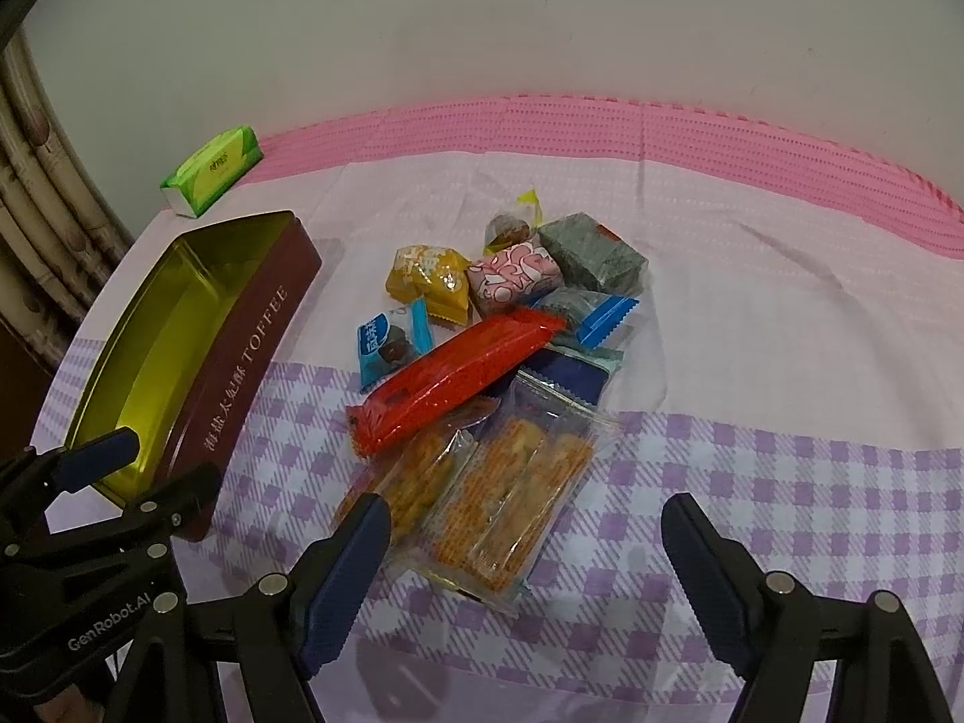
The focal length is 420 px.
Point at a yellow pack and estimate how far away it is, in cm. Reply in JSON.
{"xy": [431, 280], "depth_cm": 22.9}
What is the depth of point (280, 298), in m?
0.250
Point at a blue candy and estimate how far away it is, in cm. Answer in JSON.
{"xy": [387, 347], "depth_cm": 21.5}
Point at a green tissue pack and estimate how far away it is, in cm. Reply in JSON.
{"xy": [211, 169], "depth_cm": 37.3}
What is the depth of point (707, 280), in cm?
24.6
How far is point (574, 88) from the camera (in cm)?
39.1
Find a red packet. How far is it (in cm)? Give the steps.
Position in the image: (454, 377)
Opposite edges: (351, 436), (549, 312)
Size in the image = √((549 − 351)² + (436 − 312)²) = 234 px
Actual size ≈ 11.4 cm
Distance from the camera = focal length × actual size / size in the image = 420 × 11.4 / 234 = 20.5 cm
